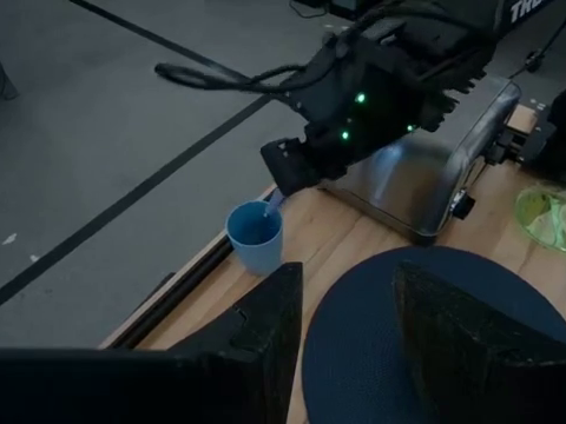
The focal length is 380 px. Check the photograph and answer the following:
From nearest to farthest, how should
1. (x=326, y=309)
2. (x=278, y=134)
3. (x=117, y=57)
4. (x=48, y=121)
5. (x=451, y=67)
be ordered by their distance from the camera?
(x=451, y=67) → (x=326, y=309) → (x=278, y=134) → (x=48, y=121) → (x=117, y=57)

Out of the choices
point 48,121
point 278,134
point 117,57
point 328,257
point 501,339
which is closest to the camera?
point 501,339

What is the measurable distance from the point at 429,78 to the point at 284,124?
185.7 cm

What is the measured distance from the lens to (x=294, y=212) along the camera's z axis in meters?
0.668

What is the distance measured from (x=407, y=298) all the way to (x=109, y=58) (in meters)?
3.046

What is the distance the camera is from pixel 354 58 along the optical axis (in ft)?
1.013

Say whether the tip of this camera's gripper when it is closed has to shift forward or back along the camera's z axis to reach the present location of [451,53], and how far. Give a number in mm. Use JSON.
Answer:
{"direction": "forward", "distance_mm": 207}

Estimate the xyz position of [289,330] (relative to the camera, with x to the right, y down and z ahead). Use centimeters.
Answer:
(0.2, 2.5, 8.2)

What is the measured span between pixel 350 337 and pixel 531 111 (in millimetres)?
665

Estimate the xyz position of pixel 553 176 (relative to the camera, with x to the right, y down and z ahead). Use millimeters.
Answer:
(509, -68, 668)

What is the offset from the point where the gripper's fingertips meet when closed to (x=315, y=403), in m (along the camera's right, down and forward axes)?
(0.021, 0.222, 0.368)

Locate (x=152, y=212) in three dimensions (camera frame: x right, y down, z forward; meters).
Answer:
(-0.582, 0.003, 1.782)

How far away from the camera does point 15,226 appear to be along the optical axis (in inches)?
70.06

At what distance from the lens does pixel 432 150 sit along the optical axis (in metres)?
0.496

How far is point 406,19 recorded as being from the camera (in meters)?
0.342

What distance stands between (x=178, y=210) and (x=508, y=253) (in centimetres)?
145.5

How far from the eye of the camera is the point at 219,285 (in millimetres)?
589

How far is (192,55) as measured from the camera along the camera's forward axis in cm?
267.9

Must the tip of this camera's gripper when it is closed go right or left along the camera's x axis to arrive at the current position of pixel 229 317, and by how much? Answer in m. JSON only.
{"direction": "left", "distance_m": 0.031}

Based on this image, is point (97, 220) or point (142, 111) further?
point (142, 111)

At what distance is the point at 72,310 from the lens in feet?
4.900

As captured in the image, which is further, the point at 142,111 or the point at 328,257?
the point at 142,111

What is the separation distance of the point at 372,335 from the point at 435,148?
0.887ft

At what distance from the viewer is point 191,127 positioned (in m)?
2.169

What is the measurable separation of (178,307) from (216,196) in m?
1.277

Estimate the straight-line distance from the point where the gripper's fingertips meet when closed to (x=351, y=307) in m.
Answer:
0.463

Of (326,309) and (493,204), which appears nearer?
(326,309)
